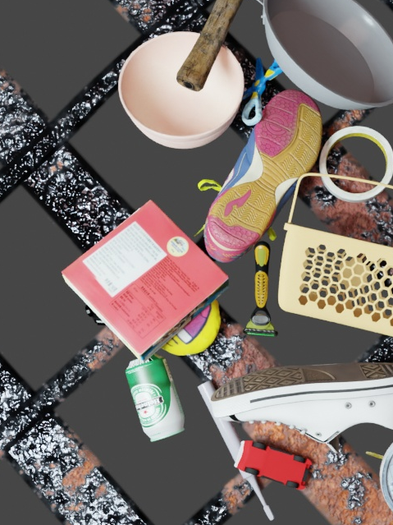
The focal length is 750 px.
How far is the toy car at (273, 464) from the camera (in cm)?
92.2
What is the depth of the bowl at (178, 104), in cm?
93.1
